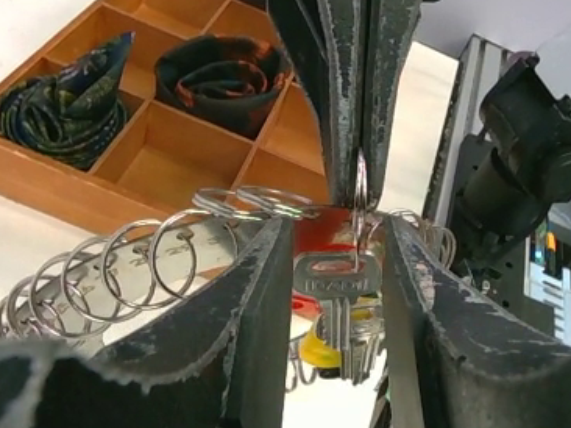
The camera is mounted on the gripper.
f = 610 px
### Give me the direct distance from point (113, 30) to point (30, 266).
[a] 21.3 centimeters
[b] 12.6 centimeters
[c] 7.5 centimeters
[a]

### dist point (44, 155) to point (473, 78)?
[a] 86.6 centimeters
[b] 46.7 centimeters
[c] 160.6 centimeters
[d] 297.9 centimeters
[b]

### How much distance separates the camera from point (44, 155)?
[a] 39.3 centimeters
[b] 23.5 centimeters
[c] 14.1 centimeters
[a]

### From where this photo was taken, how far away is point (30, 266)?
[a] 39.6 centimeters
[b] 80.3 centimeters
[a]

### Depth estimate for point (387, 92), please.
[a] 14.8 centimeters
[b] 32.6 centimeters
[a]

### Need depth of point (301, 99) from the camera.
[a] 49.9 centimeters
[b] 25.6 centimeters
[c] 97.1 centimeters
[a]

### Depth to point (113, 30), please.
[a] 97.8 centimeters
[b] 50.4 centimeters
[b]

